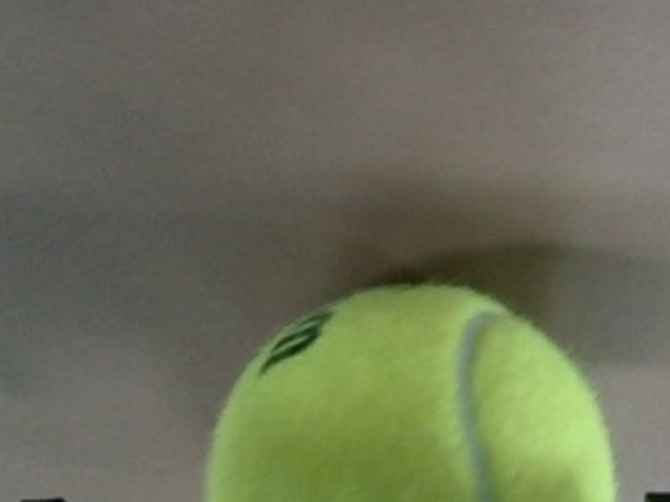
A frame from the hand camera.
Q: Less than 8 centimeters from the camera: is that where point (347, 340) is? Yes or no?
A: no
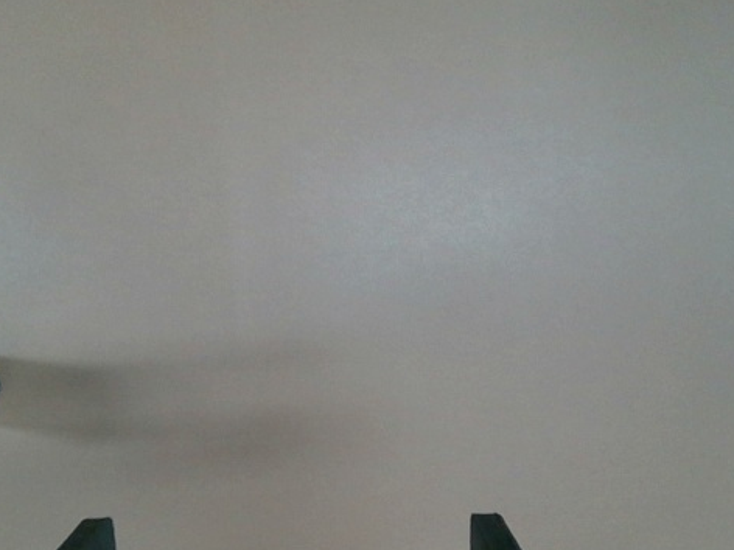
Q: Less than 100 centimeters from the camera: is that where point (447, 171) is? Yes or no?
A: yes
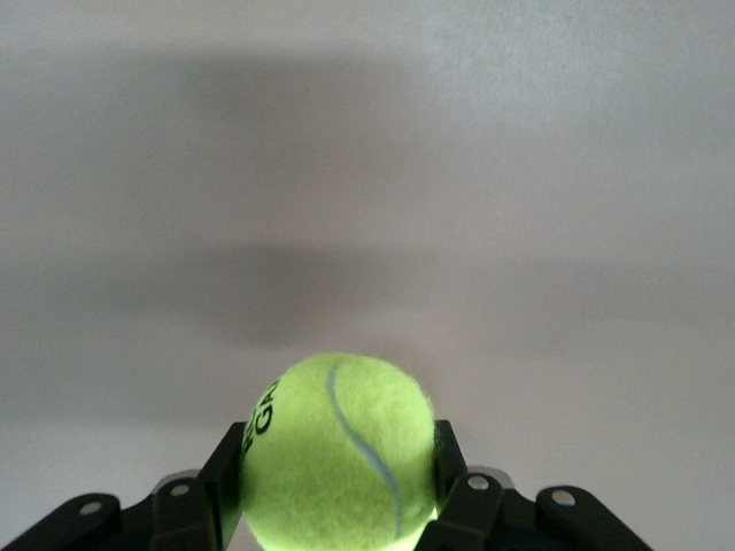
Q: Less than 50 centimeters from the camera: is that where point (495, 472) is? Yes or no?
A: yes
